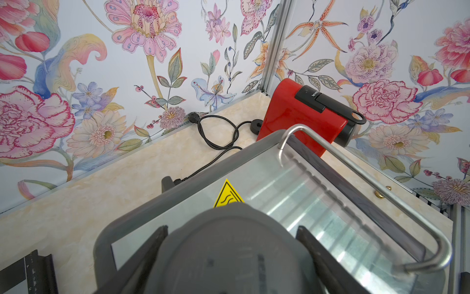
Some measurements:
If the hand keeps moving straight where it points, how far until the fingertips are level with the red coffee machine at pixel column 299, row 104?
33.1 cm
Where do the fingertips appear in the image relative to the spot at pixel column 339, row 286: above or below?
above
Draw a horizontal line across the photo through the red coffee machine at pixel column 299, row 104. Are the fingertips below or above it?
below
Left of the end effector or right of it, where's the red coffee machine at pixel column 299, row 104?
right
